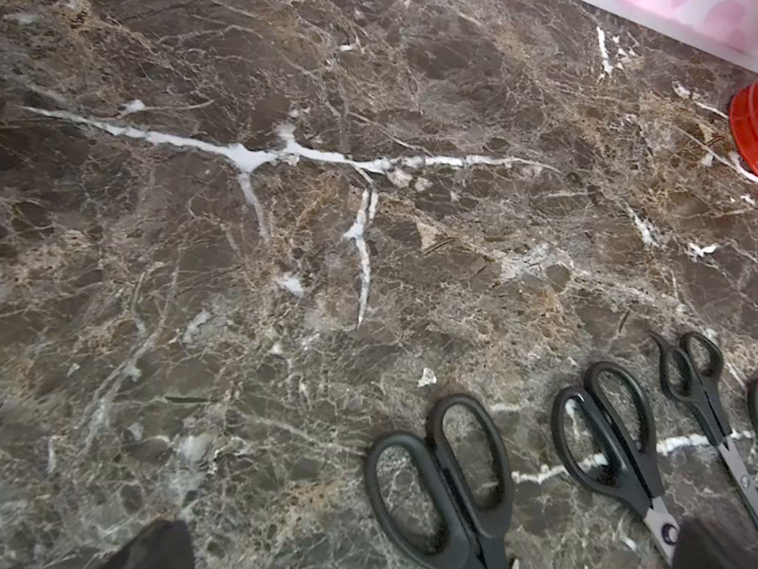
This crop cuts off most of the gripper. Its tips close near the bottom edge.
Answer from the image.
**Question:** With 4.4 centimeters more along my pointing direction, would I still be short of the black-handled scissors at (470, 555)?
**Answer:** yes

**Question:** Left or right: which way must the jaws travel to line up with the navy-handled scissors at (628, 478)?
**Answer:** right

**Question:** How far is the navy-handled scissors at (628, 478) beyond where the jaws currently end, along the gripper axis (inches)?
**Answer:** around 5.2 inches

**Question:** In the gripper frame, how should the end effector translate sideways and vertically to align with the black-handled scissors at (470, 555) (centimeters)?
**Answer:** right: 1.9 centimeters and down: 13.6 centimeters

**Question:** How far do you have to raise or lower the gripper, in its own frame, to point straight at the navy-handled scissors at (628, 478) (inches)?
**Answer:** down: 5.3 inches

